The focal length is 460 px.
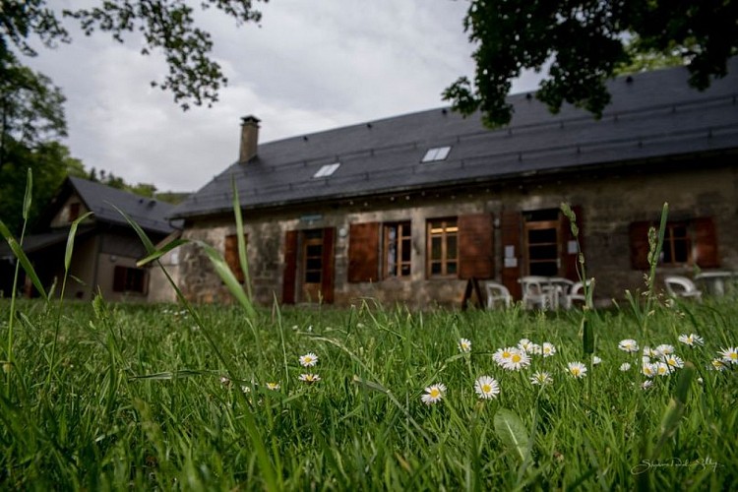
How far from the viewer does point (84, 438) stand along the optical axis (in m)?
0.96

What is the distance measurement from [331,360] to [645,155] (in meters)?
10.9

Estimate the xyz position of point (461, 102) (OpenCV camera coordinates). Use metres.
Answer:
(1.60, -2.48, 7.98)

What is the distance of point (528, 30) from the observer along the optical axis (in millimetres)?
6988

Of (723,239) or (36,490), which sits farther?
(723,239)

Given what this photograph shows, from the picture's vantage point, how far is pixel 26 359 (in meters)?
1.69

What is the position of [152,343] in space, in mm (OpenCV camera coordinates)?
(-1129, 509, 2396)

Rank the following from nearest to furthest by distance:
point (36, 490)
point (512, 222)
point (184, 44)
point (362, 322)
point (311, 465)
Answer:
1. point (36, 490)
2. point (311, 465)
3. point (362, 322)
4. point (184, 44)
5. point (512, 222)

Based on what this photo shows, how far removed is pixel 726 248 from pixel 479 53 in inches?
269

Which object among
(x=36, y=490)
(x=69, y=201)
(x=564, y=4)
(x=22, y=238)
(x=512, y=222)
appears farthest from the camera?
(x=69, y=201)

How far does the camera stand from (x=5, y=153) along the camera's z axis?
24.2 metres

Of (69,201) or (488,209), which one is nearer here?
(488,209)

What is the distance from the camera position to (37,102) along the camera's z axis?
26094 mm

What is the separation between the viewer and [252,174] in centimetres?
1789

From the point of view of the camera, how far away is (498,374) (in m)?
1.46

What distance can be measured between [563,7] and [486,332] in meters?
6.77

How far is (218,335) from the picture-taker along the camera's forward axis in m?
2.69

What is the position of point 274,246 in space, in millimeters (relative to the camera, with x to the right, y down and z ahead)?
(-3081, 16, 14945)

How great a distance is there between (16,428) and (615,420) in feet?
3.96

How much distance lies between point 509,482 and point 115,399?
1.00 metres

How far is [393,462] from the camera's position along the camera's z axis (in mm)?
773

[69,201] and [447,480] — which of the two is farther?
[69,201]

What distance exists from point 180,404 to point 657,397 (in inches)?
49.0
